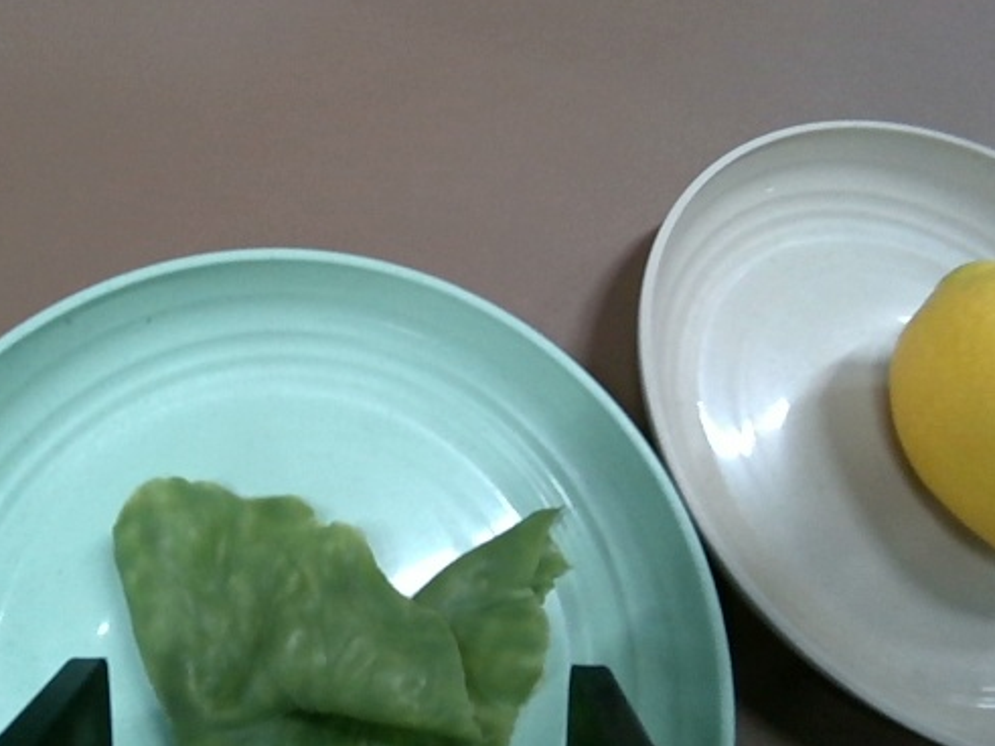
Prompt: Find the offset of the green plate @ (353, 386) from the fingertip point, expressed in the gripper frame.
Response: Right: 0 millimeters, then up: 63 millimeters, then forward: 56 millimeters

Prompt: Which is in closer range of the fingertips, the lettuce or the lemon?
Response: The lettuce

